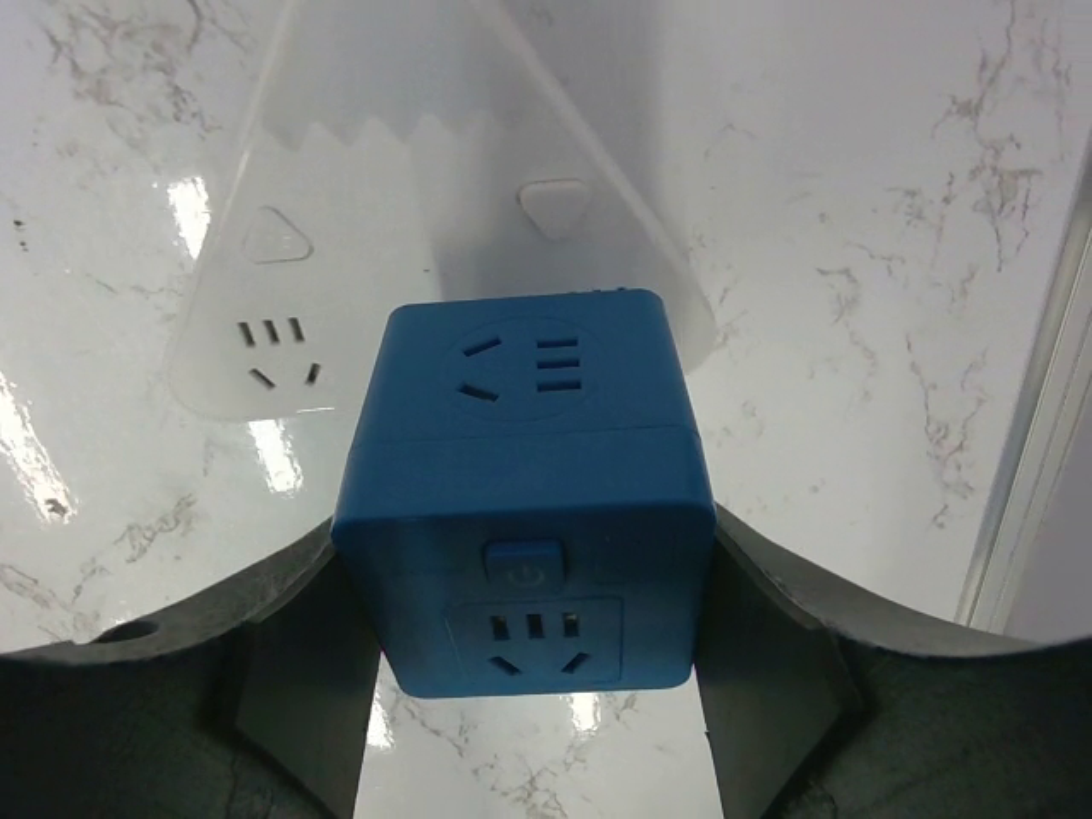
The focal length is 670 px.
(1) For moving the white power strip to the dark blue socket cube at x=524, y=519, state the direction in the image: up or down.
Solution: down
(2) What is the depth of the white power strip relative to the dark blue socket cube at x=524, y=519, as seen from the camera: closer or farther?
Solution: farther
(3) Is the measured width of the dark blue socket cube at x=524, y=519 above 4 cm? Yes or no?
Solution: Yes.
